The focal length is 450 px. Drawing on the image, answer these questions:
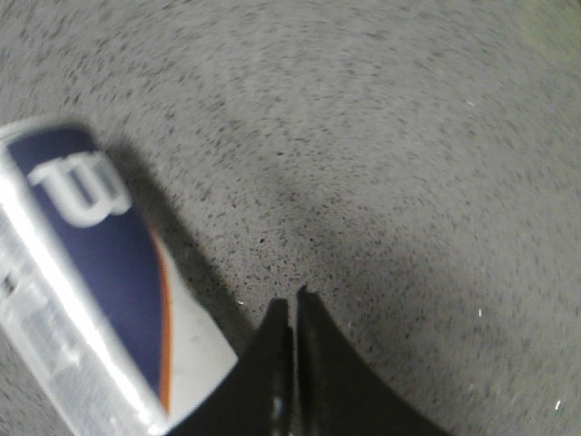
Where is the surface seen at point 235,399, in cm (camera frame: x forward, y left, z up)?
(7.1, 0.8, -3.0)

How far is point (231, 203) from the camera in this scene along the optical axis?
0.256 metres

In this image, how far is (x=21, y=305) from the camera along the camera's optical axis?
0.568 ft

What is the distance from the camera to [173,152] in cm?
25.3

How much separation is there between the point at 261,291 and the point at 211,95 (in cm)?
11.6

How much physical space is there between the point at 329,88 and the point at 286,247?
3.93 inches

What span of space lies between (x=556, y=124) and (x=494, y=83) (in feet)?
0.163

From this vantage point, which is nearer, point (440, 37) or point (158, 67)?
point (158, 67)

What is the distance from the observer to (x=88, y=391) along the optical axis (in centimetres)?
17.1

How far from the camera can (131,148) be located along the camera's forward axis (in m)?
0.250

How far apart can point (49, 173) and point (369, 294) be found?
17.8 cm

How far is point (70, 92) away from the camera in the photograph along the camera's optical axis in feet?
0.817

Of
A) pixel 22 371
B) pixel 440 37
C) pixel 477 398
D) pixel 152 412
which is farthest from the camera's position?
pixel 440 37

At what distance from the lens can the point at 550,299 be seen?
27.9 cm

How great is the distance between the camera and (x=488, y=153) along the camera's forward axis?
11.15 inches

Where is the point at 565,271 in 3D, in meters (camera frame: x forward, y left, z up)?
(0.283, -0.174, -0.040)

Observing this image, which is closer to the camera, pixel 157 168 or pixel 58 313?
pixel 58 313

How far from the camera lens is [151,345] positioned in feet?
0.578

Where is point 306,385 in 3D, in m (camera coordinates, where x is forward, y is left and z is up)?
(0.093, -0.004, -0.037)

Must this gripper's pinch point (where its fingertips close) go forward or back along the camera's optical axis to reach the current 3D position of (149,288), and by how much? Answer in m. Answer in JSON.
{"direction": "forward", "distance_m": 0.068}

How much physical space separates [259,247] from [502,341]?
0.517 feet

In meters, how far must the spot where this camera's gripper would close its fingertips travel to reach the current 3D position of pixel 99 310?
0.093

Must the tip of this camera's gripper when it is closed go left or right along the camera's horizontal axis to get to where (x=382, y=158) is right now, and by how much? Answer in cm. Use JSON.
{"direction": "right", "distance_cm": 5.5}

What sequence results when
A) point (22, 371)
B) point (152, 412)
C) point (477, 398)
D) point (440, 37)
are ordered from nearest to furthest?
point (152, 412)
point (22, 371)
point (477, 398)
point (440, 37)

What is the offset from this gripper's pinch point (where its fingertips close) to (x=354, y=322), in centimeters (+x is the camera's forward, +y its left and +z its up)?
(14.3, -3.6, -3.4)

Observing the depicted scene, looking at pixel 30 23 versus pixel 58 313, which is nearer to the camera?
pixel 58 313

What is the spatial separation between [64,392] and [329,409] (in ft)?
0.487
